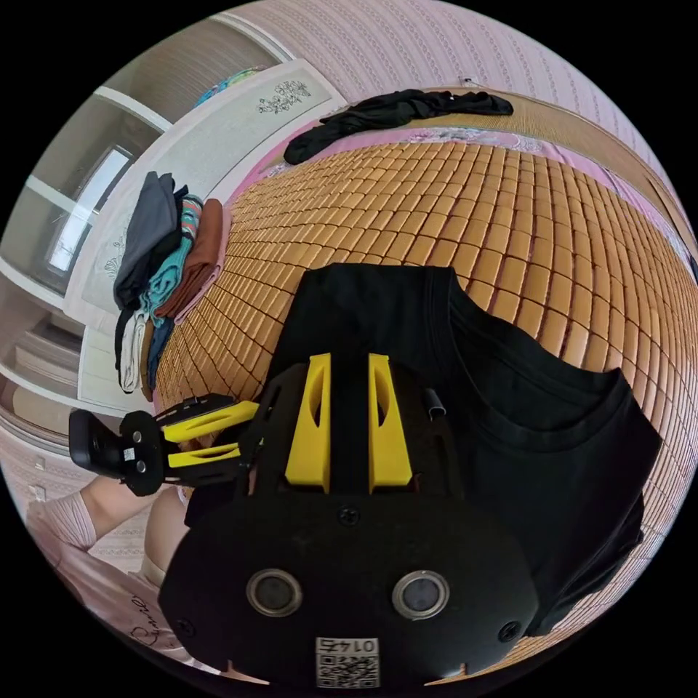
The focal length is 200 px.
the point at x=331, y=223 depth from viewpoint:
26 cm
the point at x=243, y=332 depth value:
28 cm
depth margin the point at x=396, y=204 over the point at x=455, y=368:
8 cm
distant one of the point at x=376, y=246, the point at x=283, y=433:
The point at x=376, y=246
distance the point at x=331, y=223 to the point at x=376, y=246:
10 cm
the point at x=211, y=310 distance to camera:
37 cm
